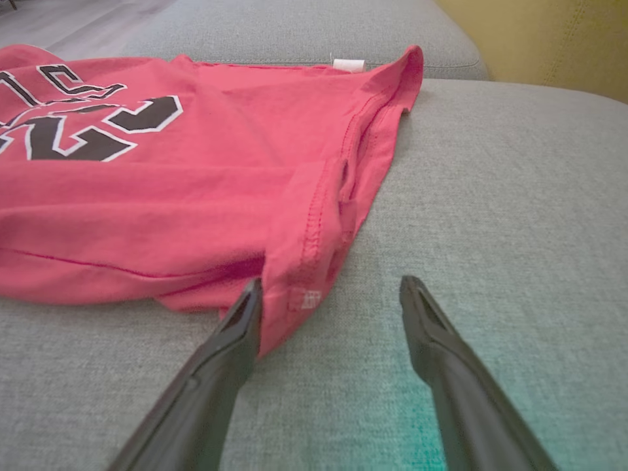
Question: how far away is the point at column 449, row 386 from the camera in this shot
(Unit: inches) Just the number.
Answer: 2.7

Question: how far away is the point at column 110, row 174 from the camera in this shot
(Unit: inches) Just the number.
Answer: 5.4

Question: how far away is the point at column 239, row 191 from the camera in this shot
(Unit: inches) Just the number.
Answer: 5.3

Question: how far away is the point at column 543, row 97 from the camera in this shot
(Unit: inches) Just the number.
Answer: 11.1

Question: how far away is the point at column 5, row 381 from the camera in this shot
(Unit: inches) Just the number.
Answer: 4.0

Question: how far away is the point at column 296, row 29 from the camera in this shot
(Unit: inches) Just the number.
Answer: 18.6

